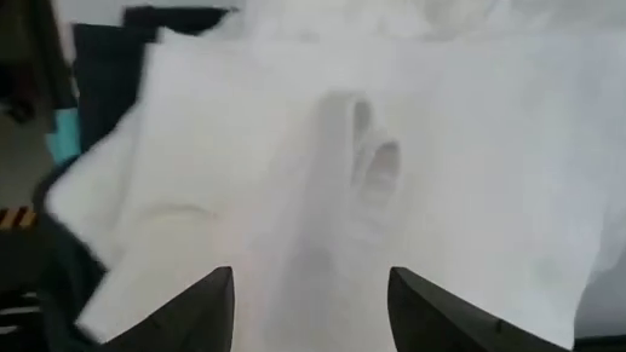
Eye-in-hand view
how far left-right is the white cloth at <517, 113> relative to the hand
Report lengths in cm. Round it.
13 to the right

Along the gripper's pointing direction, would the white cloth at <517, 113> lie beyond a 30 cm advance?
Nope.

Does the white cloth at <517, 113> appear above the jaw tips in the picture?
Yep.

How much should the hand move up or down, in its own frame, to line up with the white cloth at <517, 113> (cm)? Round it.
4 up

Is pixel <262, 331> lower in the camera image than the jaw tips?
Yep.

